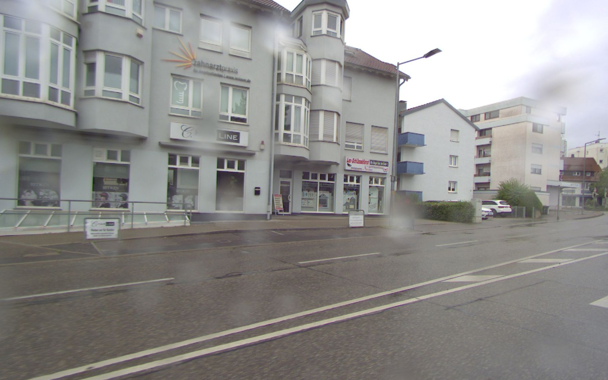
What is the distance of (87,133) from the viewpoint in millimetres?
13659

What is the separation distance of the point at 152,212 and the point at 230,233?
469 centimetres

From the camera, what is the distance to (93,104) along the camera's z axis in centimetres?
1290

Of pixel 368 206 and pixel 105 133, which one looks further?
pixel 368 206

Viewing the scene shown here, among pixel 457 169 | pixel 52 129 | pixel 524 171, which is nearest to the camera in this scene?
pixel 52 129

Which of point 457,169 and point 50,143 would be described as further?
point 457,169

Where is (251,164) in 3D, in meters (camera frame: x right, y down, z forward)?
(-2.50, -1.18, 17.03)

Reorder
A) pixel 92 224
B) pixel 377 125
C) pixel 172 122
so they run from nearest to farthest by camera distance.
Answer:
pixel 92 224
pixel 172 122
pixel 377 125

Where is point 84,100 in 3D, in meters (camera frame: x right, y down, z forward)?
(-8.06, -3.15, 13.04)

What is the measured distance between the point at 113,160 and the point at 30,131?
9.54ft

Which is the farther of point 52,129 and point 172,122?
point 172,122

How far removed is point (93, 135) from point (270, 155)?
750cm

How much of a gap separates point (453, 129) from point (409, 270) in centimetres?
3513

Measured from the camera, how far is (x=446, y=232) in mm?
15259

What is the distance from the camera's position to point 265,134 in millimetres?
17375

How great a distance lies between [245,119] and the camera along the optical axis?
16997mm

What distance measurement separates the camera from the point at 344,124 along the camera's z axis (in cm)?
2327

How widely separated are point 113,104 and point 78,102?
48.5 inches

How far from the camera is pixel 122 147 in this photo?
1477 centimetres

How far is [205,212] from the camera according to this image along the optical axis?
1604 cm

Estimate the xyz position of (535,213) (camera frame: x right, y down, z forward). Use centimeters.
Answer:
(2265, 220, 3602)

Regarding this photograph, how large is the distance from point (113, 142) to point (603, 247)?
58.3ft

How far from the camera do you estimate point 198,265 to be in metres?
15.8
